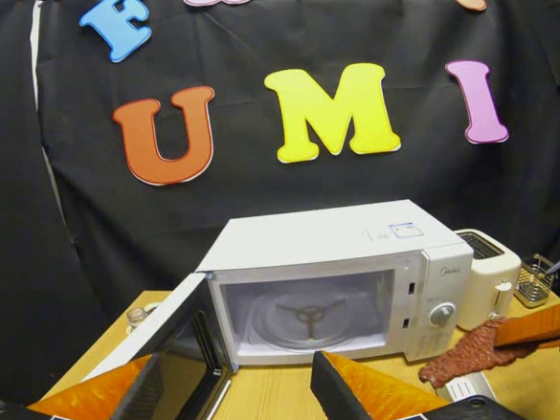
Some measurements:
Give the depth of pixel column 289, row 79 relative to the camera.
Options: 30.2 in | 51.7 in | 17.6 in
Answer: 30.2 in
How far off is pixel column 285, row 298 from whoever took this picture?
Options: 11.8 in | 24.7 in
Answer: 24.7 in
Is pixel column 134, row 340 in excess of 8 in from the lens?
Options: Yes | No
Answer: Yes
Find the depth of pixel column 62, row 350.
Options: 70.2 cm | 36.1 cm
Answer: 70.2 cm
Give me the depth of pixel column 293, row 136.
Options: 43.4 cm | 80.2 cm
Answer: 80.2 cm
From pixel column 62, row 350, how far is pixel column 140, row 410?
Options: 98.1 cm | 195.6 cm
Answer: 98.1 cm
